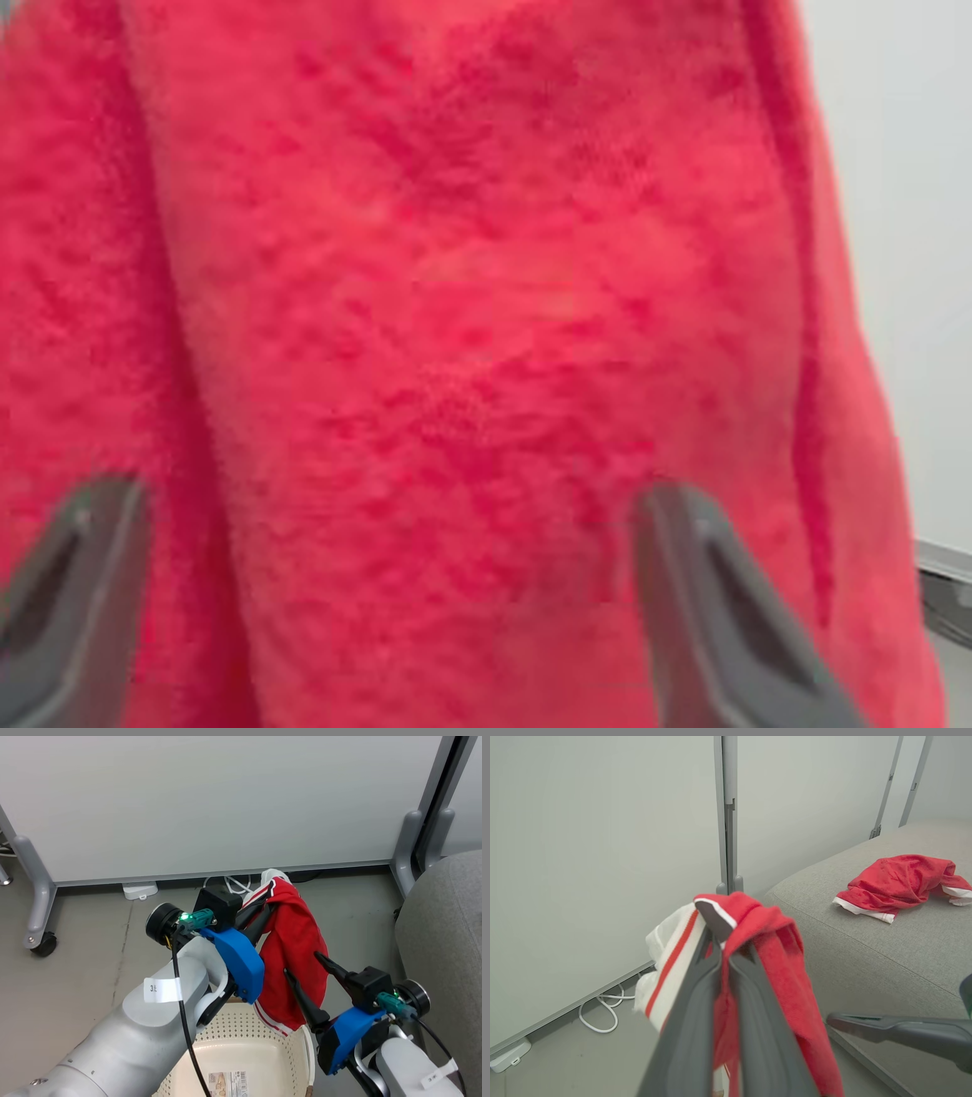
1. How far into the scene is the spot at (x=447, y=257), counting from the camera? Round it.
0.10 m
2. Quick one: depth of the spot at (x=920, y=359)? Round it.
0.69 m
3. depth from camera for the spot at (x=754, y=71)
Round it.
0.10 m
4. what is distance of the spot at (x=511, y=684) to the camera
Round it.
0.11 m
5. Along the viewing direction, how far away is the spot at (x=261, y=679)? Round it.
0.10 m
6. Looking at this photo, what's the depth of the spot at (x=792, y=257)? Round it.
0.10 m
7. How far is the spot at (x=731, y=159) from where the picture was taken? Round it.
0.10 m
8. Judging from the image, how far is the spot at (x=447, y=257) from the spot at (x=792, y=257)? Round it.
0.03 m
